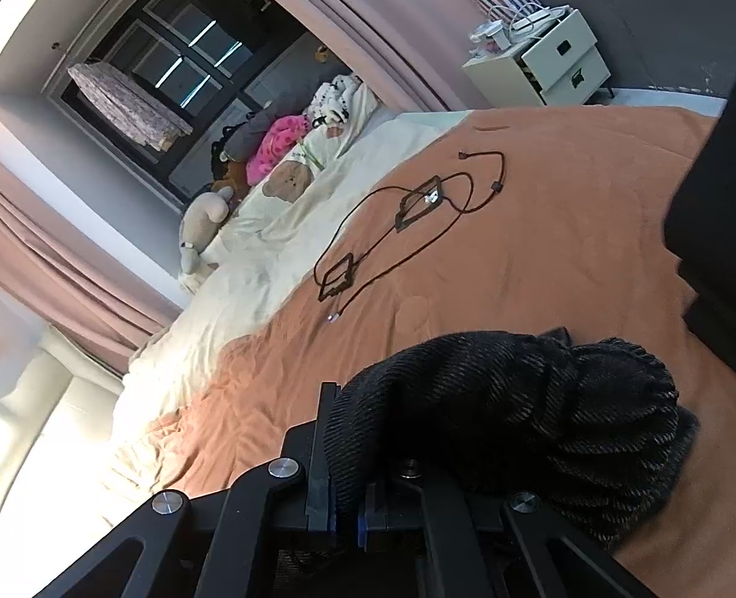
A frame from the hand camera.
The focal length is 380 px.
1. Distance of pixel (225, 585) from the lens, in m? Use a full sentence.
The distance between the lens and pixel (225, 585) is 0.049 m.
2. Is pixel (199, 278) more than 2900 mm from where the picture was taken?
no
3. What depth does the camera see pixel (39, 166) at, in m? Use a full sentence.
Pixel (39, 166) sits 1.194 m from the camera.
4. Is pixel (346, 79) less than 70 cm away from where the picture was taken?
no
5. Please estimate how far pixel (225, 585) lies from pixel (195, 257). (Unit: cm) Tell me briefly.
Straight-line distance, pixel (225, 585) to pixel (195, 257): 177.3 cm.
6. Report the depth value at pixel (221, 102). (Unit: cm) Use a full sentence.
Pixel (221, 102) is at a depth of 209.8 cm.
